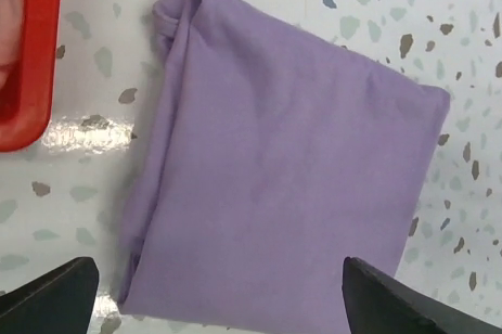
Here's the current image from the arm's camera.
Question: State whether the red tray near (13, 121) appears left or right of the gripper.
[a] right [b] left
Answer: [b] left

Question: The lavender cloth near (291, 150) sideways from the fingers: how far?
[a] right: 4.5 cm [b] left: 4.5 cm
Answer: [a] right: 4.5 cm

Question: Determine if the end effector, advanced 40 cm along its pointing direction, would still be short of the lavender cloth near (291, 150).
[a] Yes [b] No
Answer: [b] No

